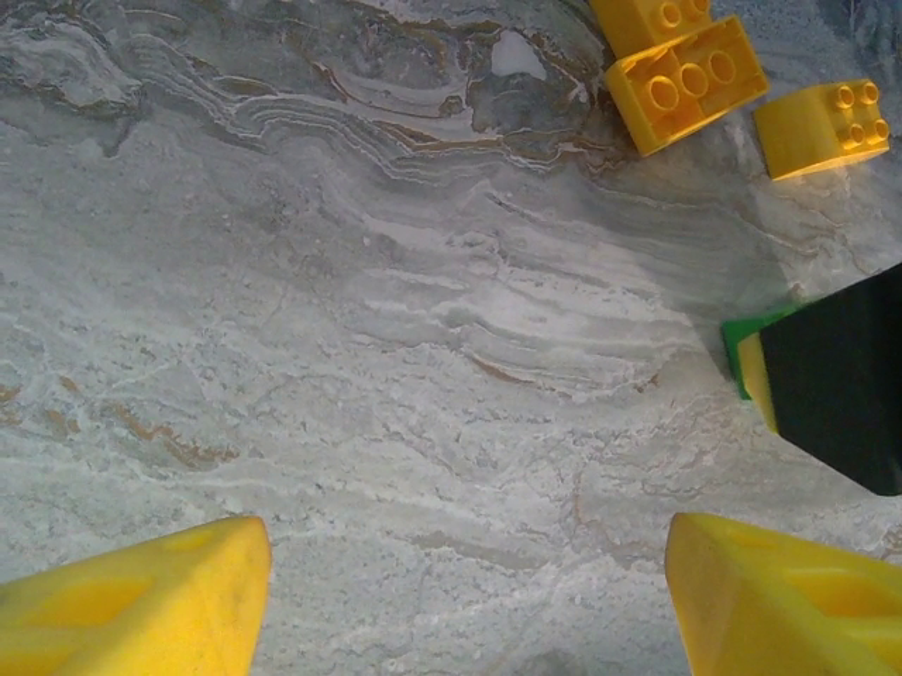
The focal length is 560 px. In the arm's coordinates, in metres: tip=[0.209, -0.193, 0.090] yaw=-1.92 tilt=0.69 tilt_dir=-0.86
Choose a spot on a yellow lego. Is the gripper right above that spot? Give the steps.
Yellow lego: at (822, 127)
Where the gripper would land: (368, 490)
Error right in the picture ≈ 0.177 m
Error up in the picture ≈ 0.138 m
Picture right, in the arm's axes = (cos(yaw), sin(yaw)) = (cos(-1.92), sin(-1.92)) = (-0.342, -0.940)
Picture up, in the arm's axes = (-sin(yaw), cos(yaw)) = (0.940, -0.342)
Move = error right × picture right + error up × picture up = 0.177 × (-0.342, -0.940) + 0.138 × (0.940, -0.342) = (0.069, -0.214) m
New position = tip + move = (0.209, -0.193) + (0.069, -0.214) = (0.278, -0.407) m
Distance to move = √(0.069² + (-0.214)²) = 0.225 m
Lined up (within 0.02 m)? 0.225 ≥ 0.02, so no
